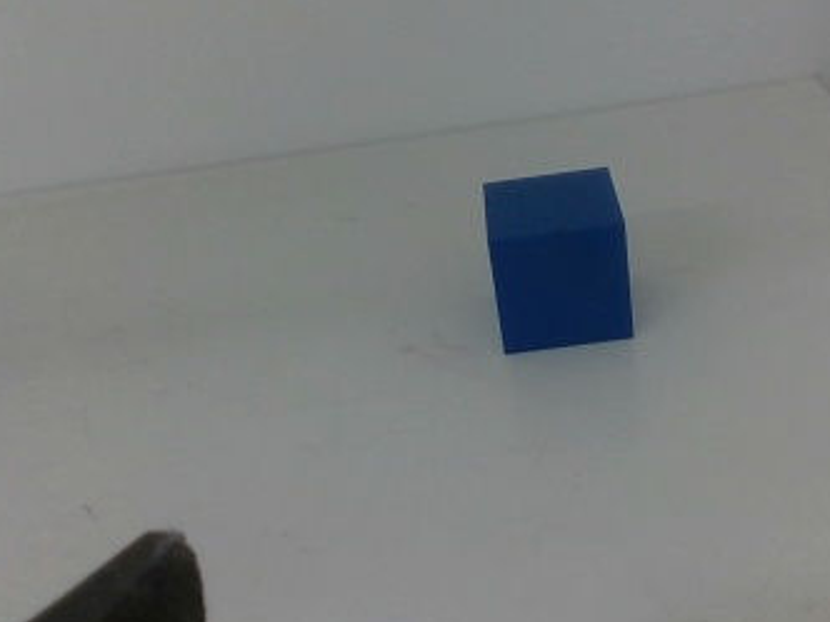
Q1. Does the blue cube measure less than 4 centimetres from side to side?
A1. no

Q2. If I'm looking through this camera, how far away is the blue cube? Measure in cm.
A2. 41.3 centimetres

